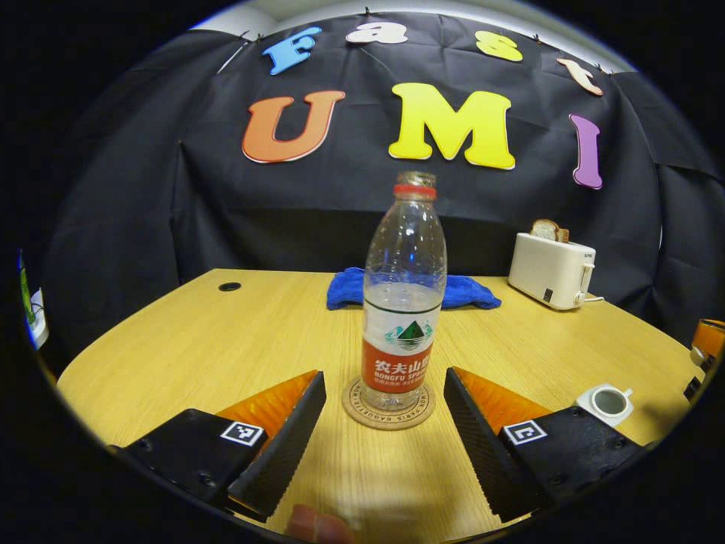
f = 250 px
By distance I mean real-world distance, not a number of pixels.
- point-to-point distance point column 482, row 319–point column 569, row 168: 63.2 centimetres
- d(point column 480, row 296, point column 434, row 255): 30.5 centimetres
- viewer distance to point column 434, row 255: 13.9 centimetres
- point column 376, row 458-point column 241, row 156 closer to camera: point column 376, row 458
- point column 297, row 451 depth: 8.0 centimetres
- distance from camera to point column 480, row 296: 38.8 centimetres
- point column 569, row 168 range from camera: 46.1 centimetres
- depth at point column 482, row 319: 34.5 centimetres
